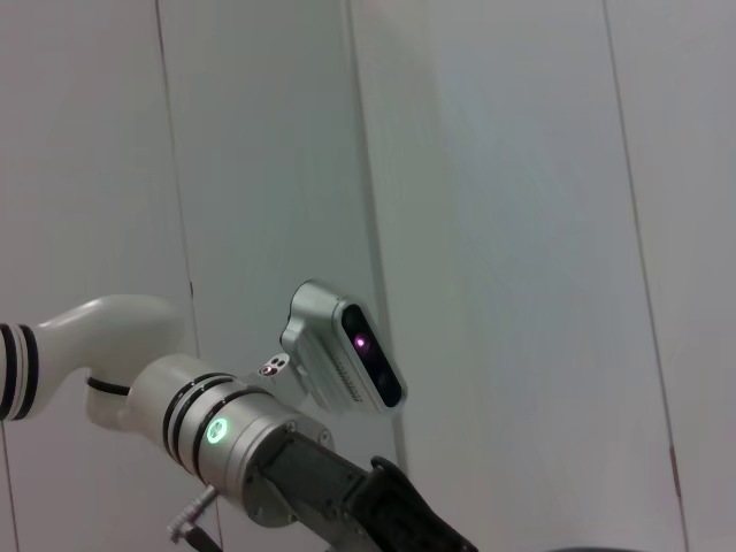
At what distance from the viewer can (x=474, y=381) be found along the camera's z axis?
96.7cm

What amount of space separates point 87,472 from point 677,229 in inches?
47.15

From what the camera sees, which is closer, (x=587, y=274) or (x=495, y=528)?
(x=587, y=274)

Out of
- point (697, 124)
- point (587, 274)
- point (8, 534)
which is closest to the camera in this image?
point (697, 124)

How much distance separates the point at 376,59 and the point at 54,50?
0.63m

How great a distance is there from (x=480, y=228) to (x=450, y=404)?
1.038 ft

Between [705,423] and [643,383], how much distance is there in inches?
2.87

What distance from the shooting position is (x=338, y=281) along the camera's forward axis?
4.603 ft

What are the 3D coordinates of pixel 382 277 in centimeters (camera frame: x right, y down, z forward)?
(1.4, -0.4, 135.3)

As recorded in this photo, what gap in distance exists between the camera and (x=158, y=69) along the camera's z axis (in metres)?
1.37

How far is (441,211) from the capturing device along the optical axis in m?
1.01

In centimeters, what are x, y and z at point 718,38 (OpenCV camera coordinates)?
(23.0, -16.2, 47.2)

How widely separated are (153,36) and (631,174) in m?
1.09

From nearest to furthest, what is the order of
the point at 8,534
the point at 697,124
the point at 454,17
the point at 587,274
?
the point at 697,124
the point at 587,274
the point at 454,17
the point at 8,534

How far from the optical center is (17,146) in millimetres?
1330

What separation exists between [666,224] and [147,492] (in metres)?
1.15

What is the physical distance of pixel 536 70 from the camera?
70.3 cm

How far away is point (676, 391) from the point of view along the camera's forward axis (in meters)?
0.56

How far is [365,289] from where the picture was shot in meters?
1.41

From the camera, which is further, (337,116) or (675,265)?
(337,116)

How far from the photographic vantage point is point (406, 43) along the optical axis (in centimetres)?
105.0

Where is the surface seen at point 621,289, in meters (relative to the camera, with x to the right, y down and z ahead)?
(0.216, 0.008, 0.615)

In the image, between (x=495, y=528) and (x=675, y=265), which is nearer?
(x=675, y=265)
